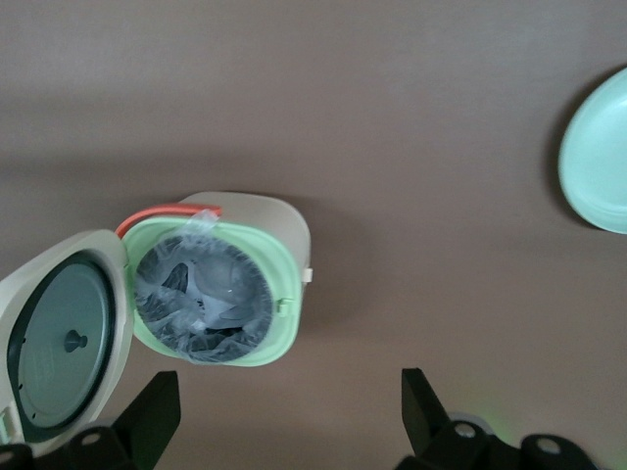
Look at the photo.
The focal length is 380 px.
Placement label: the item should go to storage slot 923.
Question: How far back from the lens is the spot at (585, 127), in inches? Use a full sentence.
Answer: By my estimate, the spot at (585, 127) is 17 in from the camera.

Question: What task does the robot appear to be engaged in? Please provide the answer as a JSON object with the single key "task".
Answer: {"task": "working near an open lidded container"}

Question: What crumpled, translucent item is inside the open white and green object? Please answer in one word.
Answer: Bag

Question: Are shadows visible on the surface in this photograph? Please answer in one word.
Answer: Yes

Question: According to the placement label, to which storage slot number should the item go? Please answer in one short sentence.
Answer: The item should go to storage slot 923.

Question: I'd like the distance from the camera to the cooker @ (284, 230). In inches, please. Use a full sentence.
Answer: Measured from the camera, the cooker @ (284, 230) is 16 in away.

